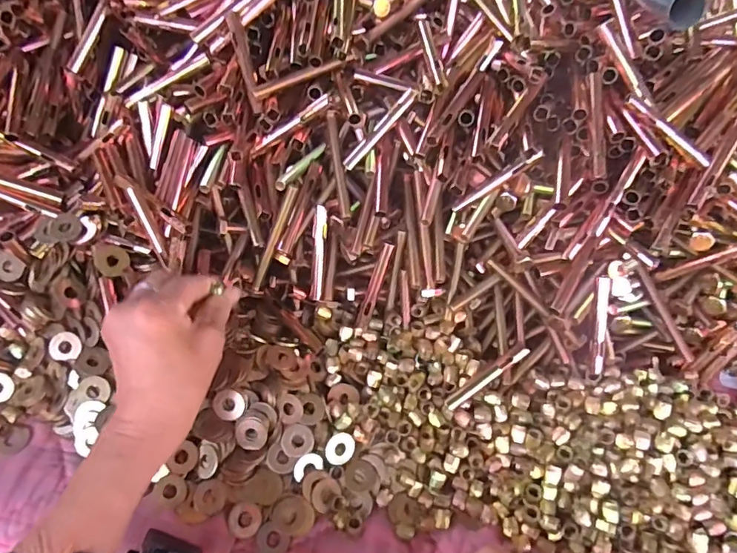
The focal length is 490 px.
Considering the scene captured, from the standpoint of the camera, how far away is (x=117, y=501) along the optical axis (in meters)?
0.29

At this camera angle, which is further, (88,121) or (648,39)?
(88,121)

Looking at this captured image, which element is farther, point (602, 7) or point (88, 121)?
point (88, 121)

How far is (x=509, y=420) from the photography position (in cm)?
40.2

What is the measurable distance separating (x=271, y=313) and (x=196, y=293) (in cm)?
10.4

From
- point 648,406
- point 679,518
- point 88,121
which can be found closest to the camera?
point 679,518

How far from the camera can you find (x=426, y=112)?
1.363ft

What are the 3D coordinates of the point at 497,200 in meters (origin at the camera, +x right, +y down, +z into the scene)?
(0.110, -0.065, 0.420)

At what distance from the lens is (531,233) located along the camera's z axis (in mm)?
420

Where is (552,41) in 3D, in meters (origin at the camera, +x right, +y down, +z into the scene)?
(0.158, -0.203, 0.421)

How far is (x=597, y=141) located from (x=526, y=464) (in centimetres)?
26.4

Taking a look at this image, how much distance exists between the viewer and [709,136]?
1.309 feet

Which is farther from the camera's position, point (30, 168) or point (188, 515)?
point (30, 168)

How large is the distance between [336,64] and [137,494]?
0.36 meters

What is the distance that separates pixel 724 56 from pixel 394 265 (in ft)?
1.05

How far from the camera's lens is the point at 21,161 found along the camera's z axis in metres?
0.43

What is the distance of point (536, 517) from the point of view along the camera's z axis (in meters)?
0.37

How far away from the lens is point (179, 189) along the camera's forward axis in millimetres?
409

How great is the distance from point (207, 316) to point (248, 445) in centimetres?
10.9

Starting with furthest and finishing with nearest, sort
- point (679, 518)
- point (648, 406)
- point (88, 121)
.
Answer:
point (88, 121)
point (648, 406)
point (679, 518)

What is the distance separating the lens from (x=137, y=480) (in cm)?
29.9

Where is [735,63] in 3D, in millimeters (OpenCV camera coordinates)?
(309, -179, 411)

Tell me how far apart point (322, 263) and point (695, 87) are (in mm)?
338
